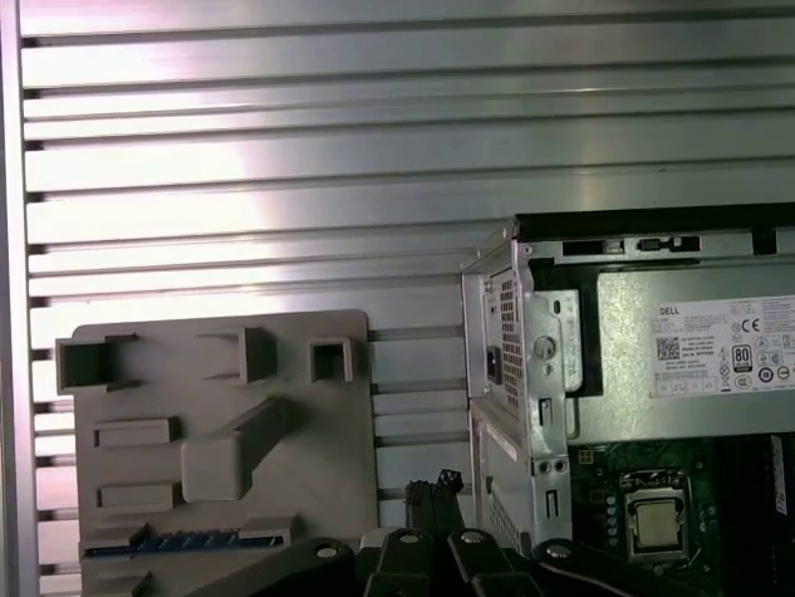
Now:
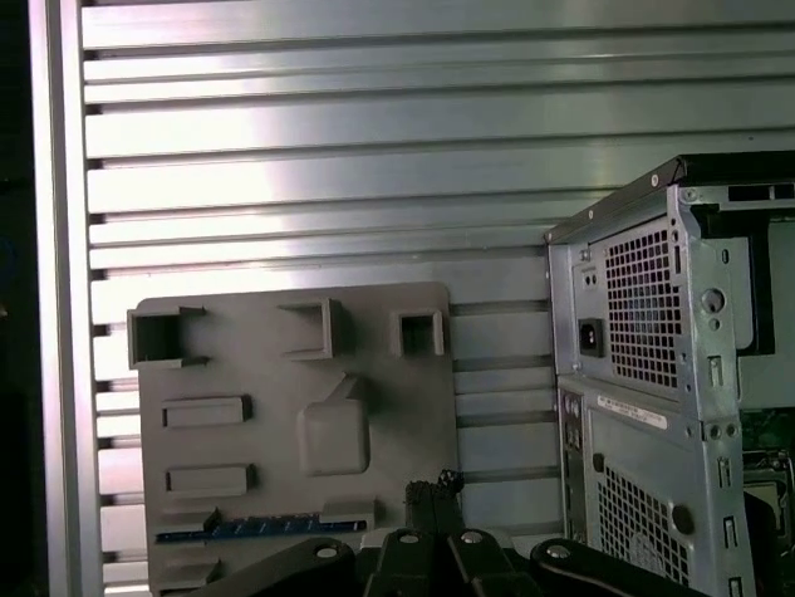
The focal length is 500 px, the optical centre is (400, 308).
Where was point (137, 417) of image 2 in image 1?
[73, 437]
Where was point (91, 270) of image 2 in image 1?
[30, 298]
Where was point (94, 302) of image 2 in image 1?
[33, 328]
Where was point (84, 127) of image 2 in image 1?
[24, 162]
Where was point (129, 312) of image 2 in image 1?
[58, 341]
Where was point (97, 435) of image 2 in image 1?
[35, 454]
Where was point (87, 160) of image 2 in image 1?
[27, 193]
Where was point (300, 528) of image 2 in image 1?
[220, 543]
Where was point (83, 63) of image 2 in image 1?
[23, 101]
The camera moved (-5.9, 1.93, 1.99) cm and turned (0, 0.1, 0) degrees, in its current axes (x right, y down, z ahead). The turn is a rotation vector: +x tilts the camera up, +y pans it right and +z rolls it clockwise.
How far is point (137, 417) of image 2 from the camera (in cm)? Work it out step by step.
In image 1: (73, 437)
Lens distortion: small
With the camera's turn undone = (73, 437) rotated by (0, -0.1, 0) degrees = (72, 437)
Parallax in x = 72 - 137 = -65 px
Pixels from centre = 72 - 400 = -328 px
Depth = (focal length * move right - pixels from centre * move ahead) / parallax = (500 * (-5.9) - (-328) * 1.99) / (-65) = (-2950 - (-652.72)) / (-65) = -2297.28 / (-65) = 35.3 cm
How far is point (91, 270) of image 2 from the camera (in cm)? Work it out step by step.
In image 1: (30, 298)
Lens distortion: small
With the camera's turn undone = (30, 298) rotated by (0, -0.1, 0) degrees = (29, 298)
Parallax in x = 29 - 91 = -62 px
Pixels from centre = 29 - 400 = -371 px
Depth = (focal length * move right - pixels from centre * move ahead) / parallax = (500 * (-5.9) - (-371) * 1.99) / (-62) = (-2950 - (-738.29)) / (-62) = -2211.71 / (-62) = 35.7 cm
